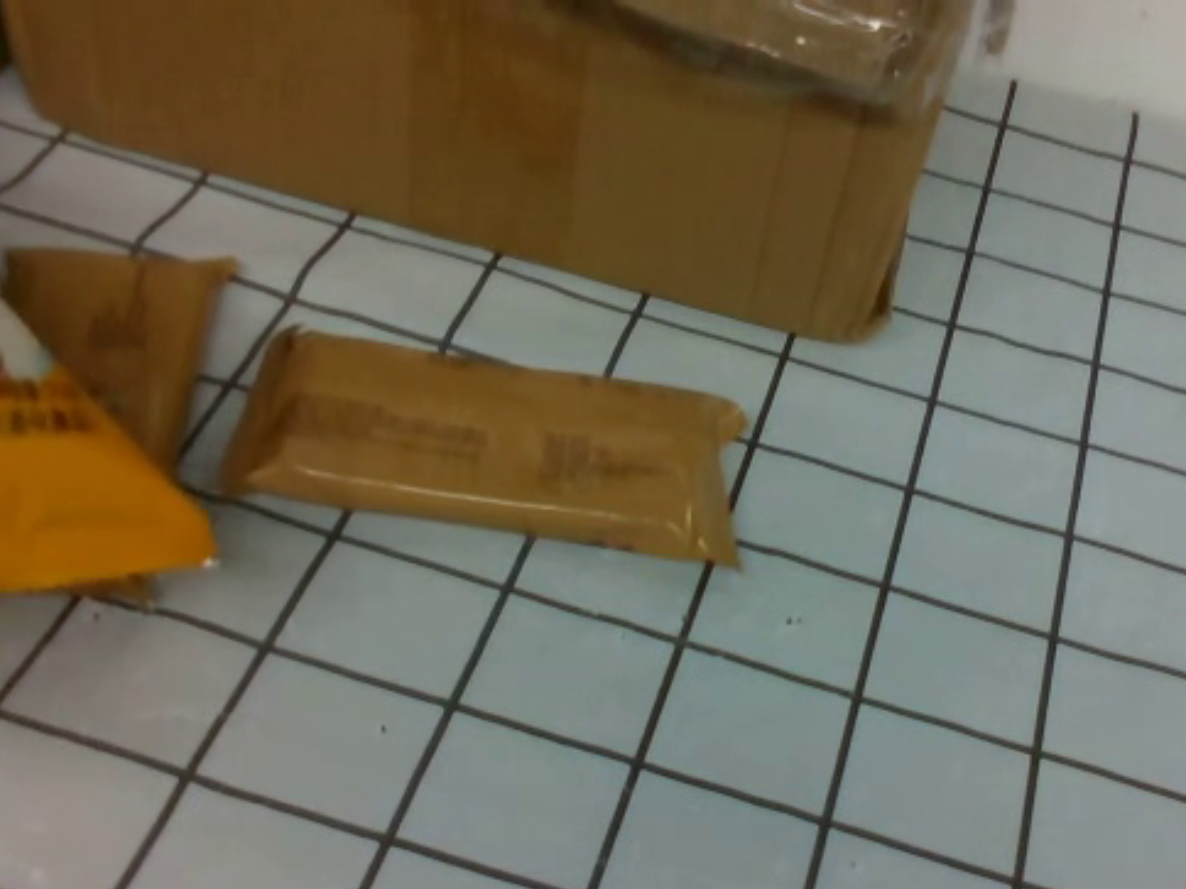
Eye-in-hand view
(1) How long is the brown snack packet at 356,427?
Solution: Looks like 12.7 cm.
(2) Which object has the greater depth, the orange packet at 45,500 or the brown snack packet at 356,427?
Solution: The more distant is the brown snack packet.
